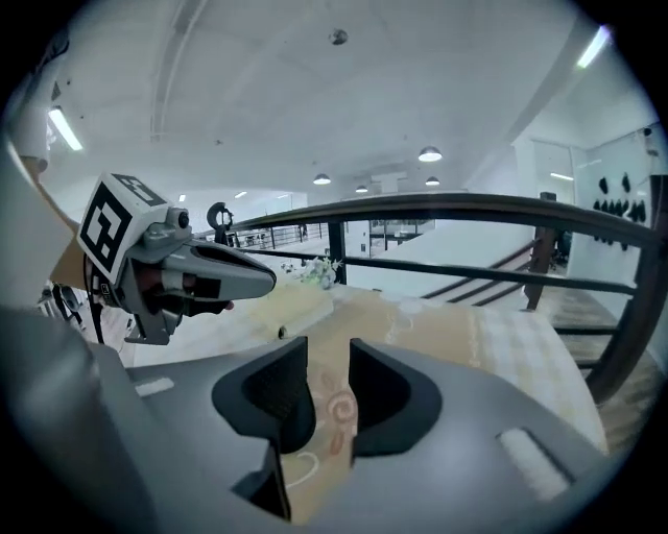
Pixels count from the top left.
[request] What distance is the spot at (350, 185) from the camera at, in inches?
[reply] 230.9 in
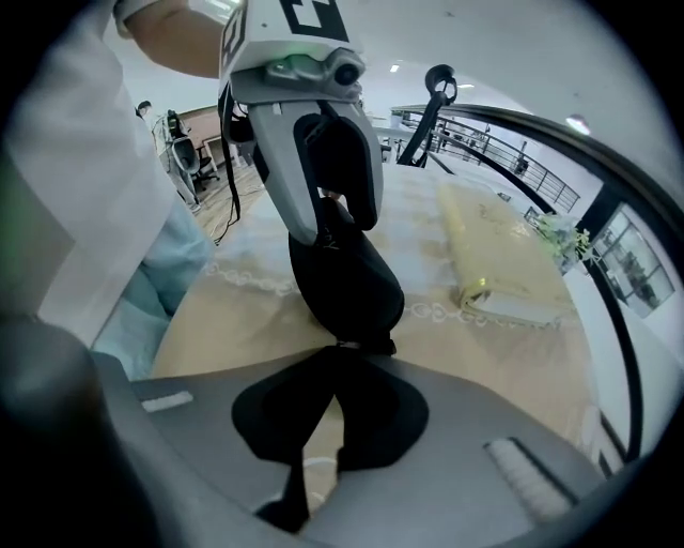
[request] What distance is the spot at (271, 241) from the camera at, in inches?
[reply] 7.6 in
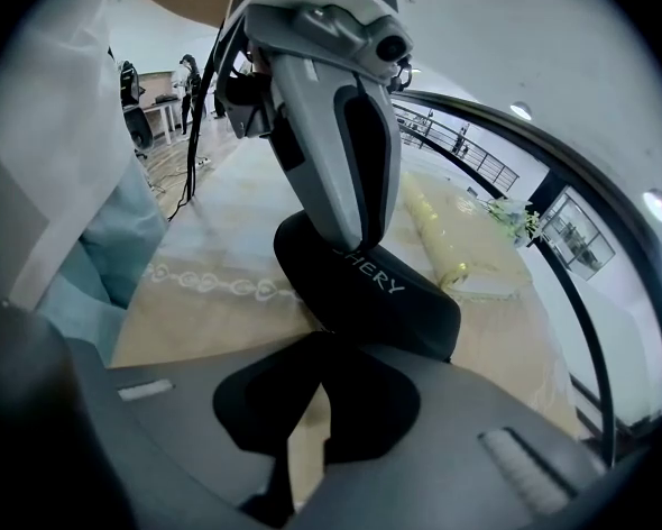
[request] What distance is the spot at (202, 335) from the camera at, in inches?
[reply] 3.9 in
